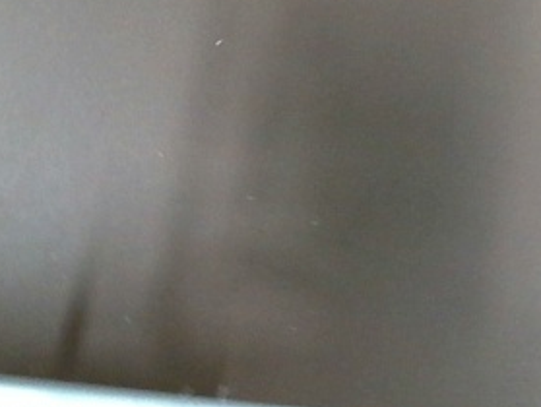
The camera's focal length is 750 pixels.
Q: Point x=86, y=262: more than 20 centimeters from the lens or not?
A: Yep
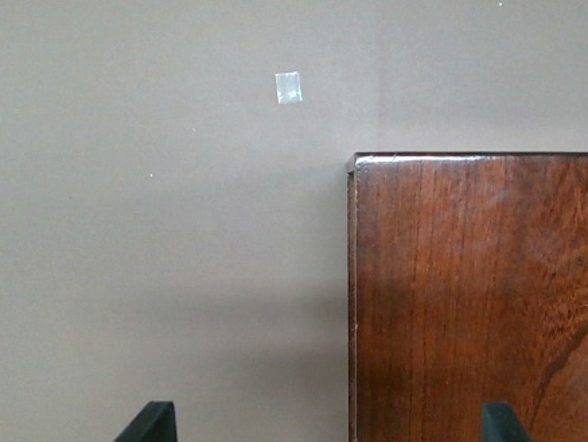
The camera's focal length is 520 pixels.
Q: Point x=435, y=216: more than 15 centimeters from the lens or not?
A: Yep
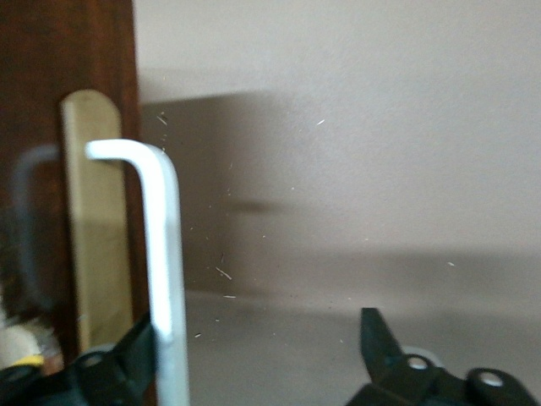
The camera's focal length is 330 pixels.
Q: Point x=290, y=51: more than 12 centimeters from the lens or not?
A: Yep
